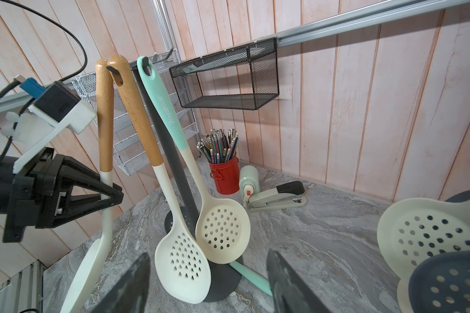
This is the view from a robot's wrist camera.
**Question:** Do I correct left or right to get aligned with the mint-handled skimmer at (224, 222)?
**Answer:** Right.

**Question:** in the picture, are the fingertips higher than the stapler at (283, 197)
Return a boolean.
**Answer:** False.

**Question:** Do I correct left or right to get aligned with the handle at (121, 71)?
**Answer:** Left.

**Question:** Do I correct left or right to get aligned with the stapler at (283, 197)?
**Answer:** Right.

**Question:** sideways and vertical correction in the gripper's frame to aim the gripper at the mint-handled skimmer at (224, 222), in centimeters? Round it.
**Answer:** 2 cm right, 15 cm down.

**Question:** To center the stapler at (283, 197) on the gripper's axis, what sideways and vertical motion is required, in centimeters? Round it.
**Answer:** 19 cm right, 21 cm down.

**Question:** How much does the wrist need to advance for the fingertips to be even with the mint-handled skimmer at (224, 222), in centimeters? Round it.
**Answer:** ~18 cm.

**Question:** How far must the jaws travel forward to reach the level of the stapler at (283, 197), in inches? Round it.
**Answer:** ~13 in.

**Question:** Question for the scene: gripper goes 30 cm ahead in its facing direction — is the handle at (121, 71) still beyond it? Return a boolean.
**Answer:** False

